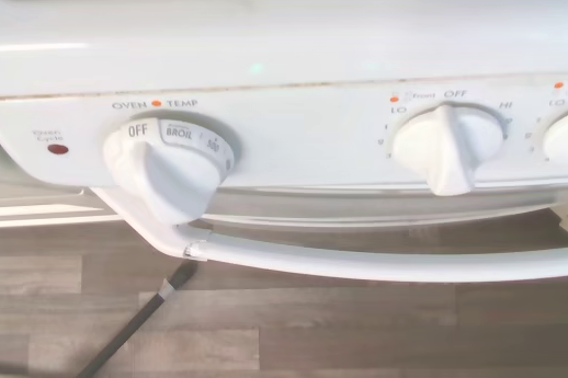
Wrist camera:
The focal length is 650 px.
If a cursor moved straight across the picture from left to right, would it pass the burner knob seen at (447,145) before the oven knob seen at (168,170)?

no

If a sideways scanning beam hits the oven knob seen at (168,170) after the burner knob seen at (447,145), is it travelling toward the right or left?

left

